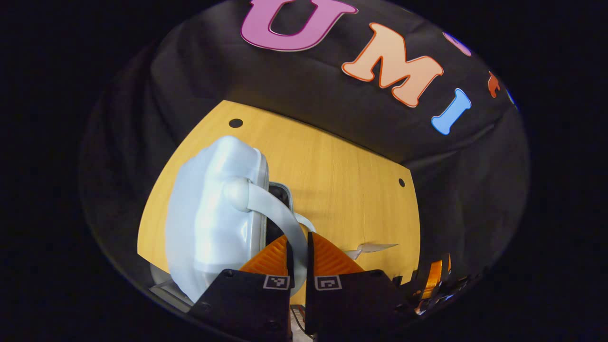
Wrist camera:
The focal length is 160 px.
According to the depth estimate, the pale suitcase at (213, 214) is one hundred seven millimetres from the camera.
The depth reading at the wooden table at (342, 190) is four hundred fifteen millimetres.
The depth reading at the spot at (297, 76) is three hundred six millimetres.
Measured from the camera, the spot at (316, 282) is sixty-two millimetres away.
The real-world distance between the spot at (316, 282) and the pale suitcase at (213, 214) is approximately ninety-eight millimetres.
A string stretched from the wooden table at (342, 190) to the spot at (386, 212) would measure one hundred ninety millimetres.
